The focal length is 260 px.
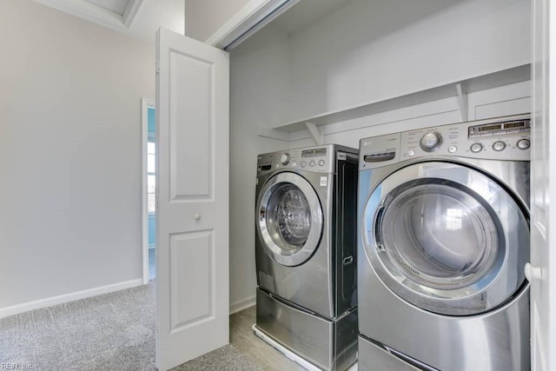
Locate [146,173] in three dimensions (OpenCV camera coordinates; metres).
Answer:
(-1.40, -0.13, 2.74)

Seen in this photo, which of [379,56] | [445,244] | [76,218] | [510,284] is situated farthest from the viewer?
[76,218]

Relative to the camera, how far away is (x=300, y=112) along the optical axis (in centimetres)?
253

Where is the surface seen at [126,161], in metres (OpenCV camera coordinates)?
(-1.55, -0.25, 2.62)

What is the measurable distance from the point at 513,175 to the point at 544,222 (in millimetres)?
551

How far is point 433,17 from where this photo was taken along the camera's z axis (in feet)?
5.60

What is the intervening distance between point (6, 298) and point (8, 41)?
6.76ft

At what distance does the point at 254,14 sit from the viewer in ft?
4.49

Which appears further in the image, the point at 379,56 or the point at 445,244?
the point at 379,56

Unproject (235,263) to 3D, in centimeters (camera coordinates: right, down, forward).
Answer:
(-36, 67, 219)

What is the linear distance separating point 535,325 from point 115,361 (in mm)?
1967

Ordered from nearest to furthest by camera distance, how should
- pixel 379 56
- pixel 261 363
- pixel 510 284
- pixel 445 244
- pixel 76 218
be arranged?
1. pixel 510 284
2. pixel 445 244
3. pixel 261 363
4. pixel 379 56
5. pixel 76 218

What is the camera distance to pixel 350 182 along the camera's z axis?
1536mm

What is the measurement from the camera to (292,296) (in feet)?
5.27

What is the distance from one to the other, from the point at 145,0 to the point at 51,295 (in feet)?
8.73

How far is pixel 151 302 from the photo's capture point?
7.60ft

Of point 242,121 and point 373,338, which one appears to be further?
point 242,121

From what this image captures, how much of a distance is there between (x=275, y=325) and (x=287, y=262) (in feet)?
1.57

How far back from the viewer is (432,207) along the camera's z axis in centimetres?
110

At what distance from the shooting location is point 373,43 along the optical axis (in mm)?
2012

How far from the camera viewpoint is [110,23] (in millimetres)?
2469

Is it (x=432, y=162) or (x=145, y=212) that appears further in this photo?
(x=145, y=212)

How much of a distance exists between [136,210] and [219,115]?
1666 mm
